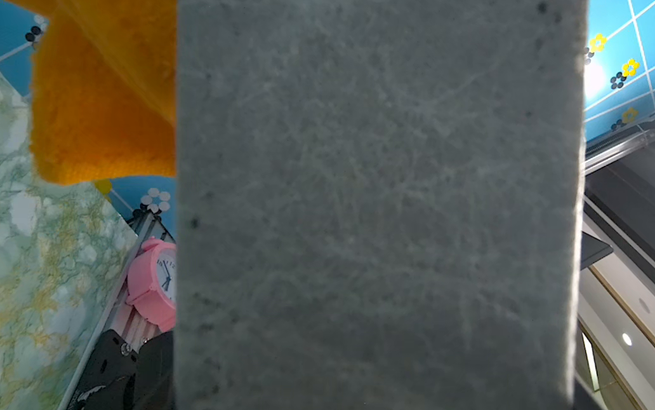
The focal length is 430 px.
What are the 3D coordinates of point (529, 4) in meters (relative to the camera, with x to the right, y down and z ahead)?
(0.031, -0.028, 0.058)

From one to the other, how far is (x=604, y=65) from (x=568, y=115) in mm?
789

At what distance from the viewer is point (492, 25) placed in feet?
0.197

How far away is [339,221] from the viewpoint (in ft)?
0.236

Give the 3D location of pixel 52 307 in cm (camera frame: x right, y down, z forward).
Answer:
(-31.6, 10.3, 55.5)

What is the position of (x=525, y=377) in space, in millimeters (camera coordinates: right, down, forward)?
(33, 26, 74)

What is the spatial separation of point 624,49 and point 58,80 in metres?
0.836

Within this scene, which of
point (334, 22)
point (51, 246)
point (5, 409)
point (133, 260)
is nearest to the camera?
point (334, 22)

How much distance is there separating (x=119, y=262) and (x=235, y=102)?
687 mm

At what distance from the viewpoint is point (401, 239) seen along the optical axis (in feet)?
0.235

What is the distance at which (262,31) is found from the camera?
6.5 centimetres

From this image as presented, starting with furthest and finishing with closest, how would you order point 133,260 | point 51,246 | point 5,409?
point 133,260 > point 51,246 > point 5,409

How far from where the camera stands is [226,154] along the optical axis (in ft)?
0.232

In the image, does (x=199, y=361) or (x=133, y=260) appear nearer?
(x=199, y=361)

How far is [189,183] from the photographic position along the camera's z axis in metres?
0.072

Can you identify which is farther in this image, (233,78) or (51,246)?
(51,246)

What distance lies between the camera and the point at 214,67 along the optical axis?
0.220ft

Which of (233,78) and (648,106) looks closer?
(233,78)

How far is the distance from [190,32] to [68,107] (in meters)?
0.059

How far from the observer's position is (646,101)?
0.725 meters

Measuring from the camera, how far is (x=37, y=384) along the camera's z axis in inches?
20.01

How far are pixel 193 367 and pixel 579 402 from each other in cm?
6.8

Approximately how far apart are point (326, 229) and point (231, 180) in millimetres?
17
